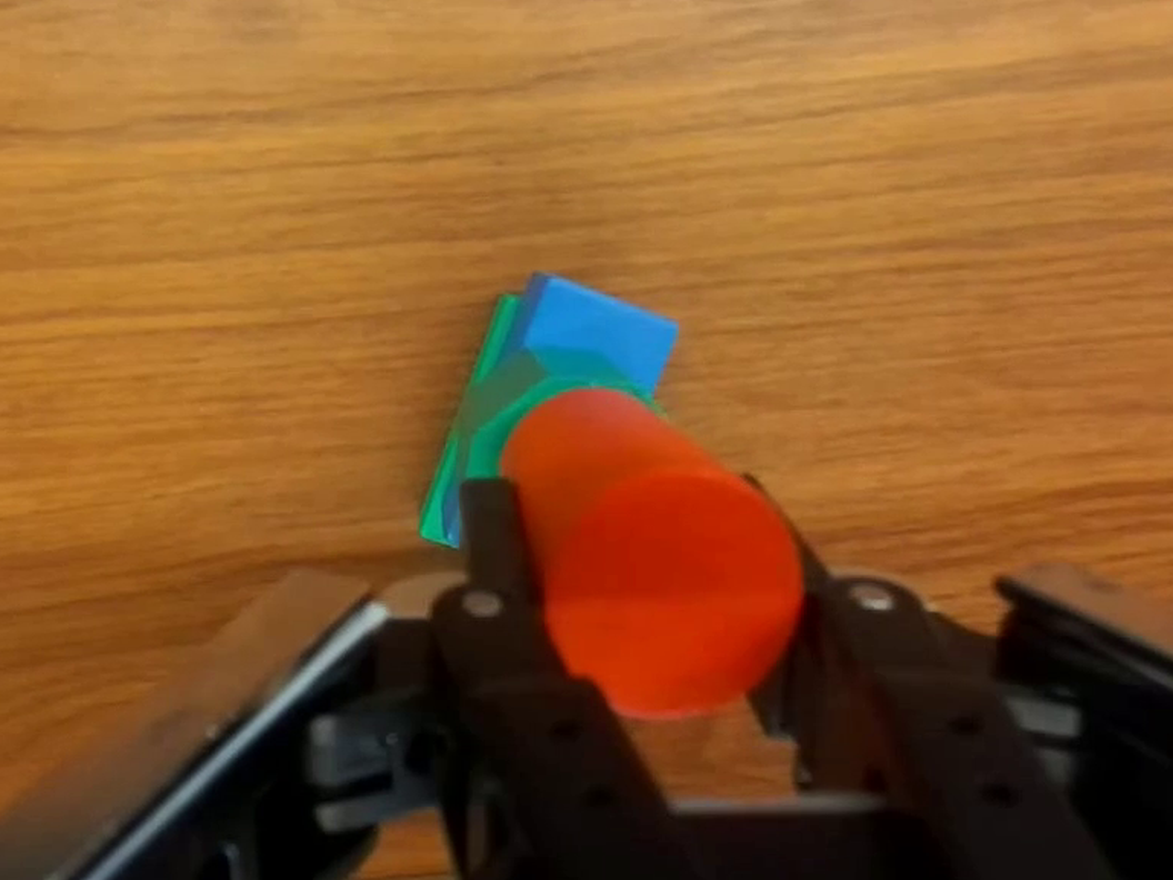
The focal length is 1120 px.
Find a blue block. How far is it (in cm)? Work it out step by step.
Pixel: (574, 316)
Edge pixels: (517, 312), (668, 355)
Size in pixels = √((668 − 517)² + (355 − 312)²) = 157 px
True size ≈ 3.3 cm
Distance = focal length × true size ÷ size in pixels = 1120 × 3.3 ÷ 157 = 23.5 cm
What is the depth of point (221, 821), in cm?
9.4
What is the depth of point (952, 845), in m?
0.081
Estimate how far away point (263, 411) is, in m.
0.268
